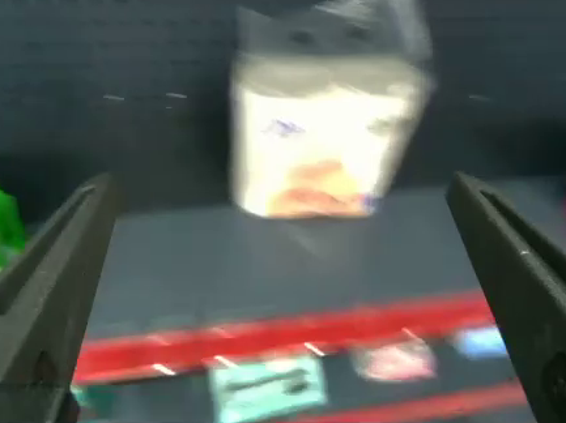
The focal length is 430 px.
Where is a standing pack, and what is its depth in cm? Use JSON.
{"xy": [327, 111], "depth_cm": 37.5}
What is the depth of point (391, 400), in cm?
77.7
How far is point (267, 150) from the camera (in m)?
0.40
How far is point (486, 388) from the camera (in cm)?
80.5
